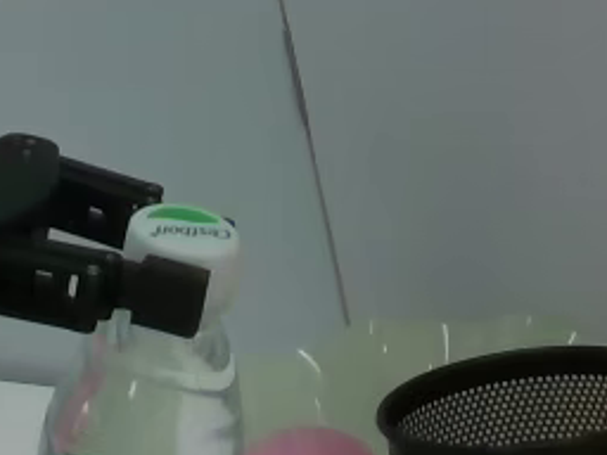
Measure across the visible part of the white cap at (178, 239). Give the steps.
Physical size: about 3.5 cm
Edge pixels: (142, 209), (236, 289)
Size in pixels = sqrt((236 - 142)^2 + (289 - 209)^2) = 123 px
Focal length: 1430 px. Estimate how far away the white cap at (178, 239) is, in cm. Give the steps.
Depth = focal length * physical size / size in pixels = 1430 * 3.5 / 123 = 40.7 cm
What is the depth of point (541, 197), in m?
0.61
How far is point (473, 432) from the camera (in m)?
0.43
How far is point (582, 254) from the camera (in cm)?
59.9
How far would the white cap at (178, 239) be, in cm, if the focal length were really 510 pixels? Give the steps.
Depth = focal length * physical size / size in pixels = 510 * 3.5 / 123 = 14.5 cm
